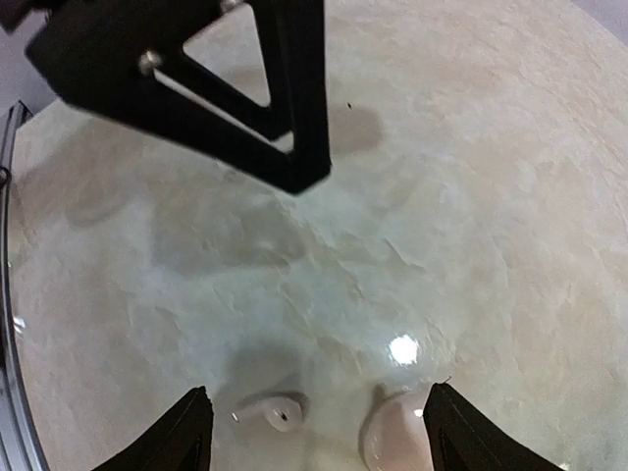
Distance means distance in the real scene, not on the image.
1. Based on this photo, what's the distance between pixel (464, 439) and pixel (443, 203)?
14.0 cm
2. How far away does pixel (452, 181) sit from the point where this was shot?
18.8 cm
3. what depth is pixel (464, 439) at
6.6 cm
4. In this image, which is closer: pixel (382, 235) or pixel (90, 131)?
Pixel (382, 235)
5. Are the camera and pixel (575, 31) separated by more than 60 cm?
No
